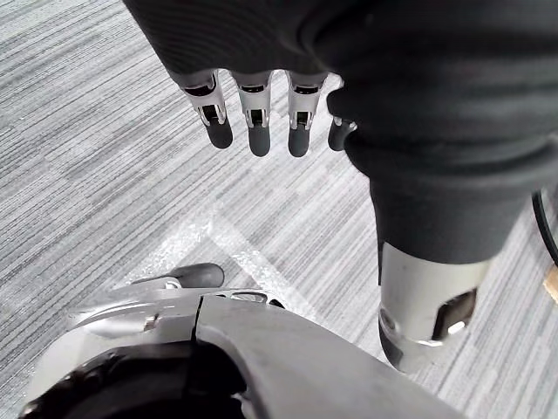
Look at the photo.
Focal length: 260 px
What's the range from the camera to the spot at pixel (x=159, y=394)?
4.7 inches.
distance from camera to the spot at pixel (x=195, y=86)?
4.7 inches.
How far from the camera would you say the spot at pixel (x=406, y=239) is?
2.7 inches.
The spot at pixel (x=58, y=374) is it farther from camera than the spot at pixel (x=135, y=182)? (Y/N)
N.
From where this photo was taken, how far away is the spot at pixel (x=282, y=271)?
22.6 inches.
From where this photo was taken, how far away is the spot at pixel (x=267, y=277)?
22.2 inches.
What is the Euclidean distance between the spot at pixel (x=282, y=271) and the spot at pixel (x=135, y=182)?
13.6 inches.
